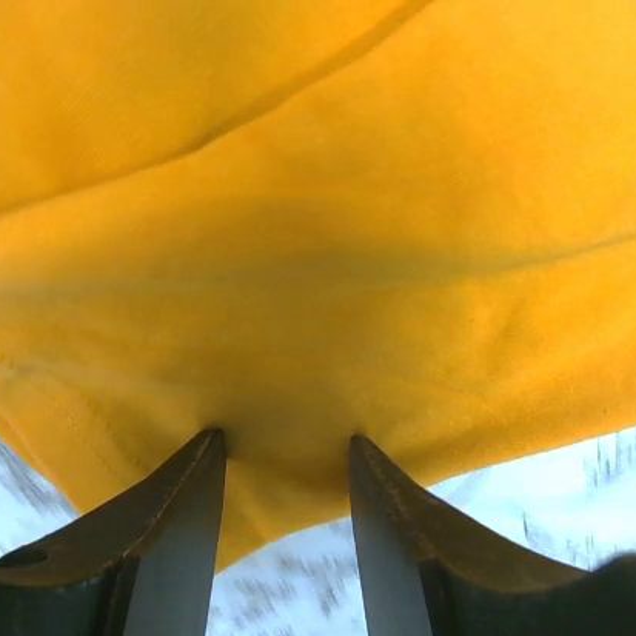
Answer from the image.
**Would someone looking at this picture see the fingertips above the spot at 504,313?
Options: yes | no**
no

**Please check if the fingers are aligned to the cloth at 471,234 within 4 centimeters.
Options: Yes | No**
No

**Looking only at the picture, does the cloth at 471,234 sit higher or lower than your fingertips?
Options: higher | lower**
higher

